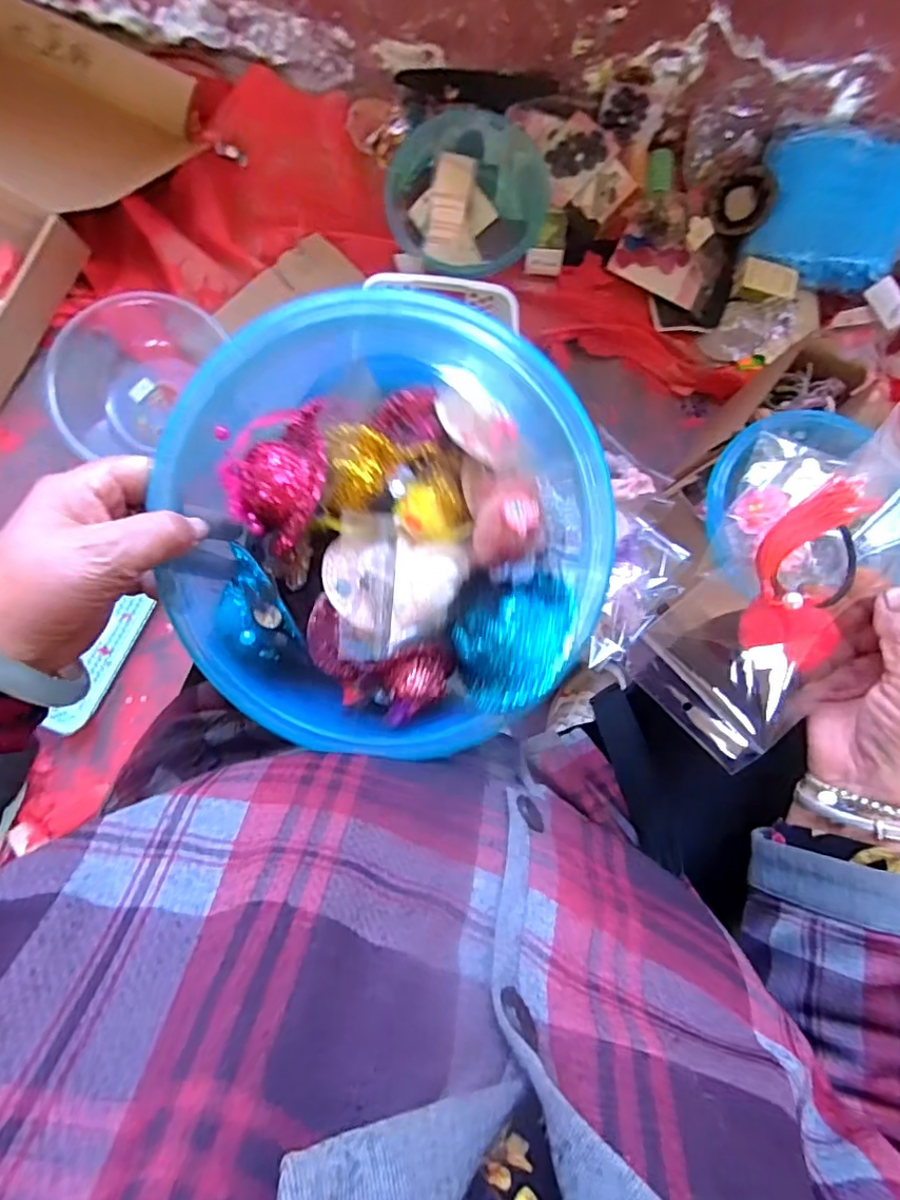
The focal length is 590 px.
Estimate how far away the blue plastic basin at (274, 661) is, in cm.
30.1
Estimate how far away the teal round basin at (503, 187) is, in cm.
86.0
